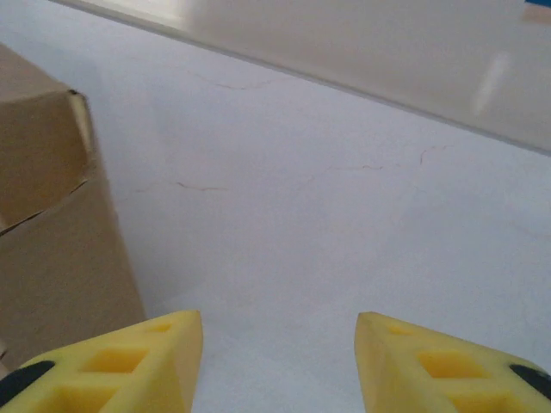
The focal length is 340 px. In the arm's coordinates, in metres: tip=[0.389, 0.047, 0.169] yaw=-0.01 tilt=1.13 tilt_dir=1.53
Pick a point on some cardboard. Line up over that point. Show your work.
Cardboard: pixel (67, 288)
Spot straight below the gripper: (263, 407)
Offset right in the picture ≈ -0.105 m
Offset up in the picture ≈ 0.043 m
Picture right, in the arm's axes = (cos(yaw), sin(yaw)) = (cos(-0.01), sin(-0.01)) = (1.000, -0.010)
Picture up, in the arm's axes = (-sin(yaw), cos(yaw)) = (0.010, 1.000)
Move = offset right × picture right + offset up × picture up = -0.105 × (1.000, -0.010) + 0.043 × (0.010, 1.000) = (-0.105, 0.044) m
Target = tip + move = (0.389, 0.047) + (-0.105, 0.044) = (0.284, 0.091) m
Length of the move = √((-0.105)² + 0.044²) = 0.114 m
Lined up before moving (within 0.02 m)? 0.114 ≥ 0.02, so no
